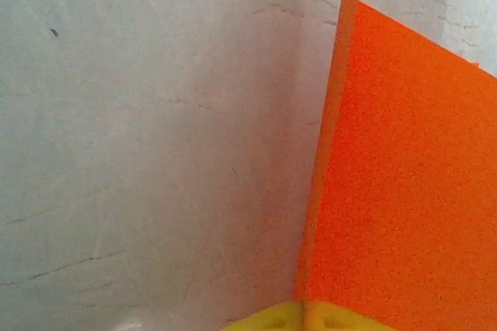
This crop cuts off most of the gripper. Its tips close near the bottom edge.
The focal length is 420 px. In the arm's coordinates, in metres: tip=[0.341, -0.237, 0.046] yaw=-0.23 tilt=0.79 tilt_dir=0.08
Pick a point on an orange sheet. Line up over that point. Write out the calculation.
Orange sheet: pixel (463, 198)
Where the gripper would land: (237, 283)
Gap right in the image ≈ 0.083 m
Gap up in the image ≈ 0.008 m
Image right, in the arm's axes = (cos(yaw), sin(yaw)) = (cos(-0.23), sin(-0.23)) = (0.974, -0.228)
Image up, in the arm's axes = (-sin(yaw), cos(yaw)) = (0.228, 0.974)
Move = gap right × image right + gap up × image up = 0.083 × (0.974, -0.228) + 0.008 × (0.228, 0.974) = (0.083, -0.011) m
Goal = tip + move = (0.341, -0.237) + (0.083, -0.011) = (0.424, -0.248) m
Distance to move = √(0.083² + (-0.011)²) = 0.084 m
Lined up before the move (within 0.02 m)? 0.084 ≥ 0.02, so no
